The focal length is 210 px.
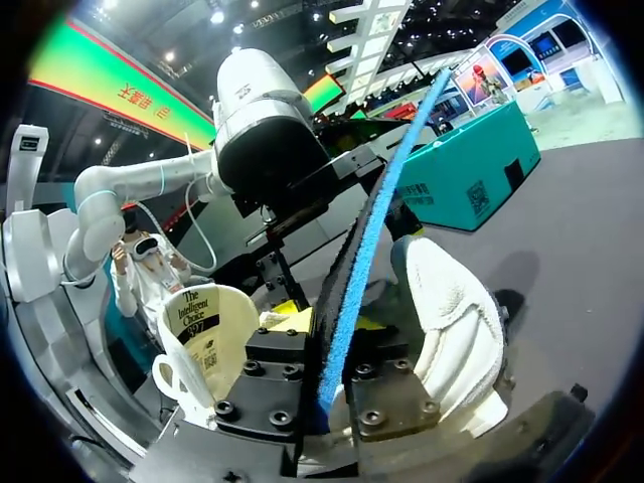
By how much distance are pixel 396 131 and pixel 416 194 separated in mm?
2519

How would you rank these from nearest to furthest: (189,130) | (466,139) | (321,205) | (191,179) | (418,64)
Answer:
(321,205), (466,139), (191,179), (189,130), (418,64)

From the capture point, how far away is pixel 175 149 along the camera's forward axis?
15.267 ft

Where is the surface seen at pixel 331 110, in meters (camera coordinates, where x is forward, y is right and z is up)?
(6.250, 0.162, 4.024)

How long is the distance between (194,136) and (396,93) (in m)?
6.923

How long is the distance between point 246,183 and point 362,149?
8.7 cm

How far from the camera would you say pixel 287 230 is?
185 mm

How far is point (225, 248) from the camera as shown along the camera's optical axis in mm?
2508

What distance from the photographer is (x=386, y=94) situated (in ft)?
20.544

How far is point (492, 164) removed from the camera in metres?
0.257

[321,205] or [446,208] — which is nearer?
[321,205]

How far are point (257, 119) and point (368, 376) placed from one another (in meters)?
0.134

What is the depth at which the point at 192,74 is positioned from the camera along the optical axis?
362.4 centimetres

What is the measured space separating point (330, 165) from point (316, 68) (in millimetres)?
7570

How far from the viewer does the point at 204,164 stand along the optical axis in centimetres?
54.7

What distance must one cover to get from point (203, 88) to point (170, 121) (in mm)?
1296

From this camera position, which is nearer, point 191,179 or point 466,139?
point 466,139

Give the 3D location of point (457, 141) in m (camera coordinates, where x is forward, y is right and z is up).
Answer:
(0.250, 0.192, 0.133)

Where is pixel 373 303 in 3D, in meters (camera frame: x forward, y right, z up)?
(0.286, 0.067, -0.101)

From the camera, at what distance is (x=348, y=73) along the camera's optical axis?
6.071 meters

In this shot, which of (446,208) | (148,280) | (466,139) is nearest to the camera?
(466,139)

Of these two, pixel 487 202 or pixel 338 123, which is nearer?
pixel 487 202

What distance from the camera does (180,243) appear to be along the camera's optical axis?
2413 millimetres
